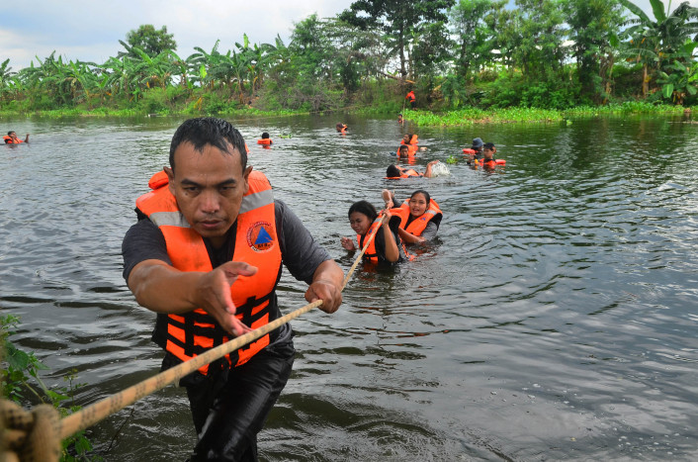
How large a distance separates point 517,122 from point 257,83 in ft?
87.0

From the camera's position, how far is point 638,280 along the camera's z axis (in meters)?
5.78

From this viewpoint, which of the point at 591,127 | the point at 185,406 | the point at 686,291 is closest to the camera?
the point at 185,406

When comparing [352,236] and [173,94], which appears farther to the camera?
[173,94]

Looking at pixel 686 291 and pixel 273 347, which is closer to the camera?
pixel 273 347

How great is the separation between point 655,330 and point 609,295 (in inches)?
32.1

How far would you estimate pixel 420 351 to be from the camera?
174 inches

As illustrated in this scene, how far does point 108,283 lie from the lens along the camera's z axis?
596 centimetres

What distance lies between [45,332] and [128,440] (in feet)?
6.94

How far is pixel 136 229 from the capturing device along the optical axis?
89.6 inches

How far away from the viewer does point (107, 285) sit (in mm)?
5898

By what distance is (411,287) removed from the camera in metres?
6.03

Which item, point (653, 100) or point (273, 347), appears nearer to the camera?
point (273, 347)

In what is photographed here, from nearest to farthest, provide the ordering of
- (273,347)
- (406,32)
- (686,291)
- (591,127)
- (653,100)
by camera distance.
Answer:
(273,347) < (686,291) < (591,127) < (653,100) < (406,32)

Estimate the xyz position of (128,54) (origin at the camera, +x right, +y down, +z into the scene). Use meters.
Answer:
(-20.80, -16.57, 49.06)

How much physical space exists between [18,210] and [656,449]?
10404 millimetres

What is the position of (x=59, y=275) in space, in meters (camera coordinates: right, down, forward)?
(-3.44, 0.53, 6.21)

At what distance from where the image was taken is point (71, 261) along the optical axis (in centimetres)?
671

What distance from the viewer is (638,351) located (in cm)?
429

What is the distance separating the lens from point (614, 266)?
6.22 metres

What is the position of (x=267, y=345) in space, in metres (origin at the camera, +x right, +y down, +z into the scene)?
(-0.39, 0.54, 2.46)

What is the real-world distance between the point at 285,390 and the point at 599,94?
3466 cm

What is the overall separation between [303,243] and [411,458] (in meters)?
1.46
